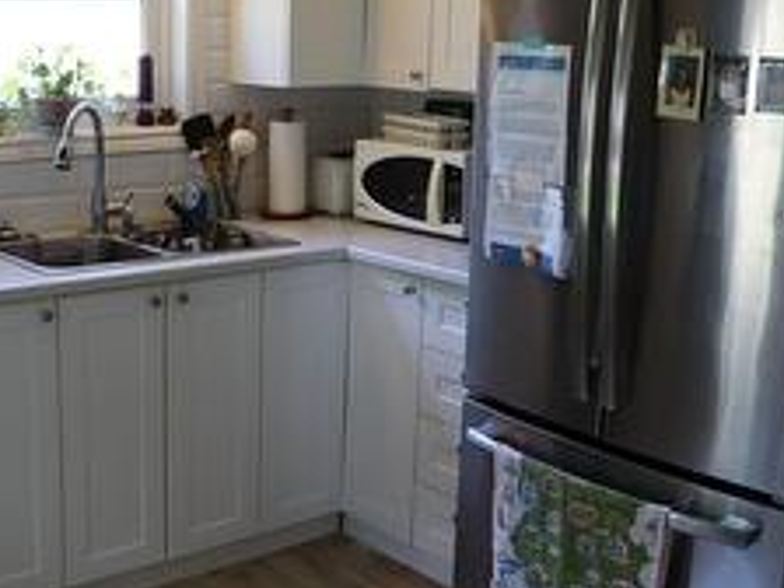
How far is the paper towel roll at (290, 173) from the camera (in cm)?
389.1
